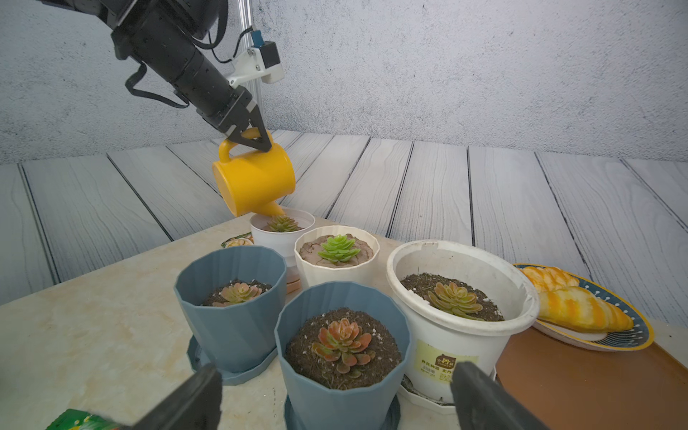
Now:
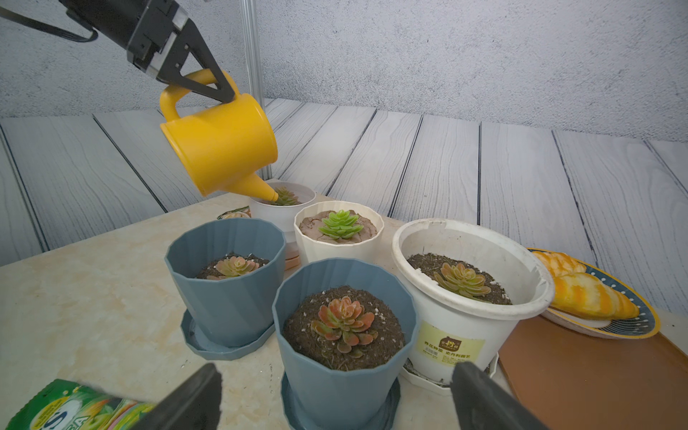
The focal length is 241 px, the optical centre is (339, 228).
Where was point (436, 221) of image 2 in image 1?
[428, 243]
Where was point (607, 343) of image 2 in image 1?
[604, 355]
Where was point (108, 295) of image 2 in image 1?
[117, 325]
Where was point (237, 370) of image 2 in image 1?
[241, 395]
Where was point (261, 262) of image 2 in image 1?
[264, 288]
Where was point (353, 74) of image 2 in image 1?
[348, 106]
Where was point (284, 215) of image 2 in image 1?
[285, 241]
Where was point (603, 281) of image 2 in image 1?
[597, 294]
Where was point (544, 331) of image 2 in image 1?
[541, 345]
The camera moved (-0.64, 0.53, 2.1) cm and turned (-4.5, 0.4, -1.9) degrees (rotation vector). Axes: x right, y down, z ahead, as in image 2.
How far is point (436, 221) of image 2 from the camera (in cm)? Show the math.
Same point in image 1: (428, 243)
Lens distortion: small
Corrected for the turn = (428, 243) rotated by (4.5, -0.4, 1.9) degrees = (426, 227)
Parallax in x = 426 - 436 = -10 px
Pixels from centre = 426 - 339 = 87 px
Depth = (focal length * move right - pixels from centre * move ahead) / parallax = (241 * (-0.64) - 87 * 2.1) / (-10) = (-154.24 - 182.7) / (-10) = -336.94 / (-10) = 33.7 cm
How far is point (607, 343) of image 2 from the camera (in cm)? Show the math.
Same point in image 1: (604, 355)
Lens distortion: small, but non-square pixels can throw off triangulation
Depth: about 34.3 cm
